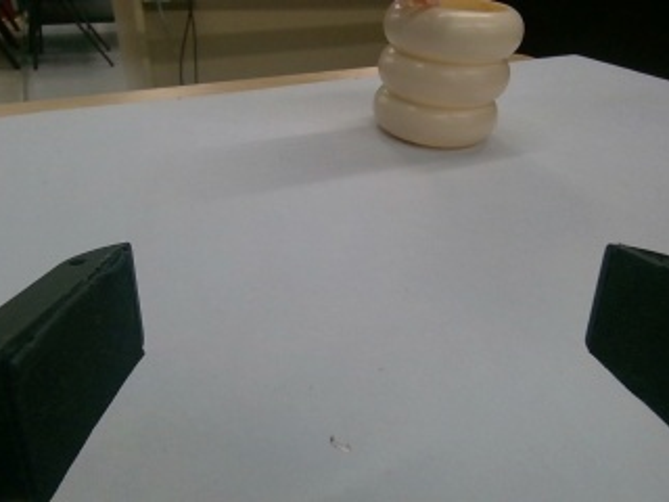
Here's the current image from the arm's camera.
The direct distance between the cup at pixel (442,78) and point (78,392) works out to 325 mm.
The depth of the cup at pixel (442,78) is 332 mm.
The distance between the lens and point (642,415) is 179 mm.
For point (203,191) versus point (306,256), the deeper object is point (203,191).
